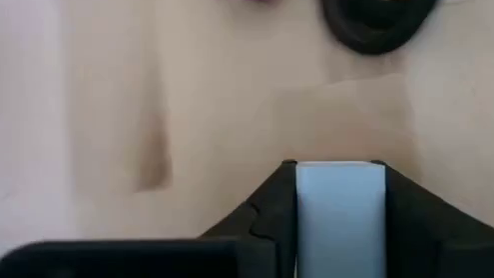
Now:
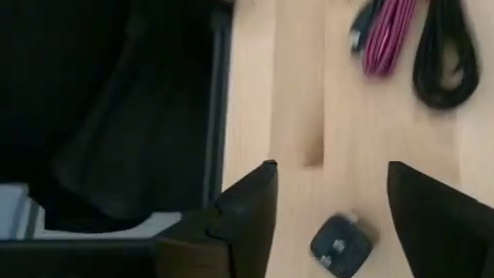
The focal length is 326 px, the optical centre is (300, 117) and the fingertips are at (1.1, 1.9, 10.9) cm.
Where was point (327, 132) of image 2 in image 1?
[172, 121]
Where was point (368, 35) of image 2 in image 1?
out of view
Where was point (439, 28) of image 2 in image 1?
out of view
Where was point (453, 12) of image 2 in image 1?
out of view
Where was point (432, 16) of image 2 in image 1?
out of view
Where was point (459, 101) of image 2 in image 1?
[410, 30]
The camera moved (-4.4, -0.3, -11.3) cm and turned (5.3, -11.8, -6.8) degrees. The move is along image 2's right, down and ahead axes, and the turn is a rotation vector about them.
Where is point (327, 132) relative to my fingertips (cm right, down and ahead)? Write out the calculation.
In image 1: (172, 121)
Lens distortion: small
Corrected for the turn = (172, 121) rotated by (-5.3, 11.8, 6.8) degrees = (243, 140)
Shift in x = 243 − 327 = -84 px
Pixels from centre = 243 − 300 = -57 px
Depth = (focal length × move right − pixels from centre × move ahead) ÷ shift = (326 × (-4.4) − (-57) × (-11.3)) ÷ (-84) = (-1434.4 − 644.1) ÷ (-84) = -2078.5 ÷ (-84) = 24.7 cm
Right of the camera = (x − centre x) × depth ÷ focal length = (327 − 300) × 24.7 ÷ 326 = 2.0 cm
Down from the camera = (y − centre y) × depth ÷ focal length = (132 − 117) × 24.7 ÷ 326 = 1.1 cm
Offset = (right, down, depth) − fingertips = (2.0, 1.1, 24.7) − (1.1, 1.9, 10.9) = (0.9, -0.8, 13.8) cm
Would the fingertips close on that exact spot? no
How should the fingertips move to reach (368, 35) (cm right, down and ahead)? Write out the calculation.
In image 1: out of view, so can't triangulate
Depth ≈ 22.9 cm
Right of the camera = (x − centre x) × depth ÷ focal length = (368 − 300) × 22.9 ÷ 326 = 4.8 cm
Down from the camera = (y − centre y) × depth ÷ focal length = (35 − 117) × 22.9 ÷ 326 = -5.8 cm
Offset = (right, down, depth) − fingertips = (4.8, -5.8, 22.9) − (1.1, 1.9, 10.9) = (3.7, -7.7, 12.0) cm
Would the fingertips close on that exact spot? no
